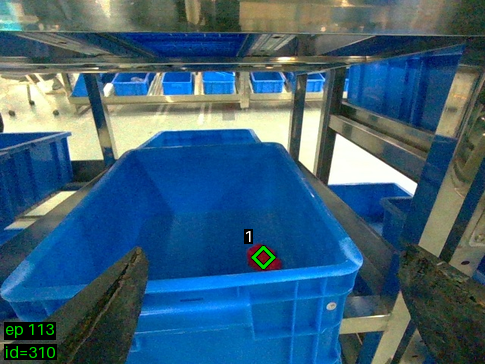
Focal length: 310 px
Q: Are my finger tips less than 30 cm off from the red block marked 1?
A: No
